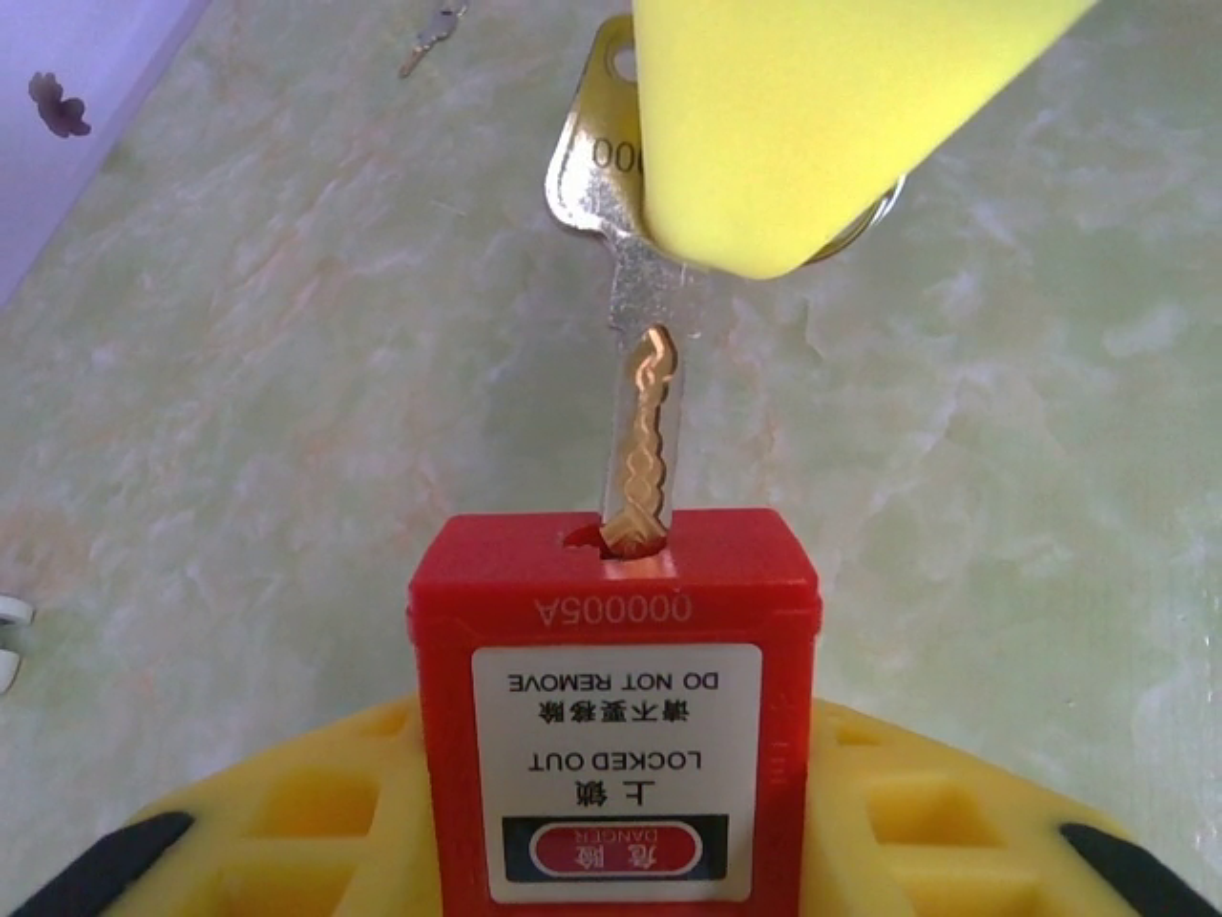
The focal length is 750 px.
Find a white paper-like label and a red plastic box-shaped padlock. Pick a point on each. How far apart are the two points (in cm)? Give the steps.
White paper-like label: pixel (617, 749), depth: about 7.1 cm
Red plastic box-shaped padlock: pixel (617, 707), depth: about 7.0 cm
Difference across the image: about 0.4 cm
Depth difference = 7.1 - 7.0 = 0.1 cm
Distance = sqrt(difference across the image^2 + depth difference^2) = sqrt(0.4^2 + 0.1^2) = 0.4 cm
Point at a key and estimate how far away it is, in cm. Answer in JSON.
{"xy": [440, 27], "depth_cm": 44.3}
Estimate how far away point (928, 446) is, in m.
0.241
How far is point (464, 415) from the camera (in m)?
0.307
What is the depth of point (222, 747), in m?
0.275
